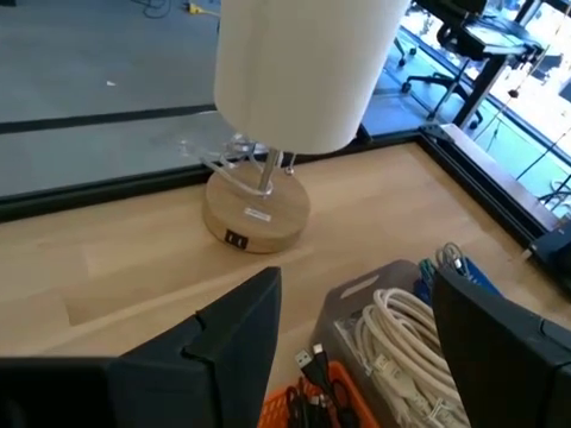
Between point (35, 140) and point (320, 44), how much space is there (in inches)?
68.02

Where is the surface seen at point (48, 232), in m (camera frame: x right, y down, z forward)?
(-0.256, 0.020, 0.439)

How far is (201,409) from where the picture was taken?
56 millimetres

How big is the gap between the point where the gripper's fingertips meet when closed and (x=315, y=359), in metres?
0.264

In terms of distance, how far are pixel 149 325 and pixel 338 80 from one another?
0.297 meters

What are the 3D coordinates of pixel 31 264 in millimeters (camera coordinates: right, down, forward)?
(-255, 51, 410)

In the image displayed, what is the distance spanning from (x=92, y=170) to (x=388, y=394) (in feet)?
5.261

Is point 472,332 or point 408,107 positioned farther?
point 408,107

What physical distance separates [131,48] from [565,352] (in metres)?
2.628

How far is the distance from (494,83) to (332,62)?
7.045 feet

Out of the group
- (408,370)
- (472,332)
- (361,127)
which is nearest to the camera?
(472,332)

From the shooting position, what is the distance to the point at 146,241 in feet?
1.514

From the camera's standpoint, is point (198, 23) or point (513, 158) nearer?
point (513, 158)

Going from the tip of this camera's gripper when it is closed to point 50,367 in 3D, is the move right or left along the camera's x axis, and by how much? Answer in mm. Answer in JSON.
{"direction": "left", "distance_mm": 42}

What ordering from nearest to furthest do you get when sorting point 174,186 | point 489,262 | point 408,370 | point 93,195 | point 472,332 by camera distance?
1. point 472,332
2. point 408,370
3. point 93,195
4. point 174,186
5. point 489,262

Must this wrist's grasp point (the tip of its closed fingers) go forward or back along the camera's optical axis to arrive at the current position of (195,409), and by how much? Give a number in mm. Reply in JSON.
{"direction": "back", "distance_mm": 54}

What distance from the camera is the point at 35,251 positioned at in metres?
0.421

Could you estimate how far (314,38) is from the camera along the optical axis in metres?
0.287

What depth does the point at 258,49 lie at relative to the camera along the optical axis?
30.6cm

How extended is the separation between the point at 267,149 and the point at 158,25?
2419 mm

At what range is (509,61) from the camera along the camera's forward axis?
1.925m

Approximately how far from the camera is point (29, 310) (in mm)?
379

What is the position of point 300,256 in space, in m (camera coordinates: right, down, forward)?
(0.021, 0.055, 0.504)

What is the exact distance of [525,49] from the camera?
1914mm

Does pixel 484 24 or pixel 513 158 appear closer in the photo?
pixel 484 24

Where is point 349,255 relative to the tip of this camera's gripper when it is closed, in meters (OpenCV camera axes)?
(0.069, 0.037, 0.419)

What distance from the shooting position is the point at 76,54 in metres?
2.130
